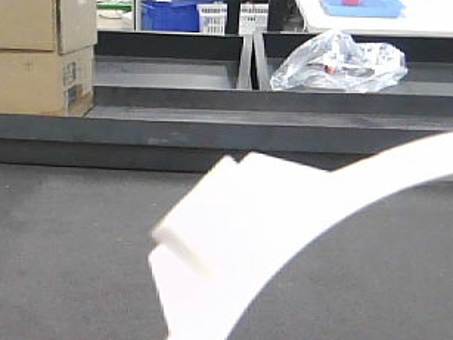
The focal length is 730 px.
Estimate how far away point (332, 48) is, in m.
1.782
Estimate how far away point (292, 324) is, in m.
0.727
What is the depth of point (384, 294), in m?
0.780
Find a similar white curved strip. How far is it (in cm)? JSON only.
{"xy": [394, 172], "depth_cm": 11.6}
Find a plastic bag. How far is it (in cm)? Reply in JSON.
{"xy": [334, 62], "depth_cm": 174.9}
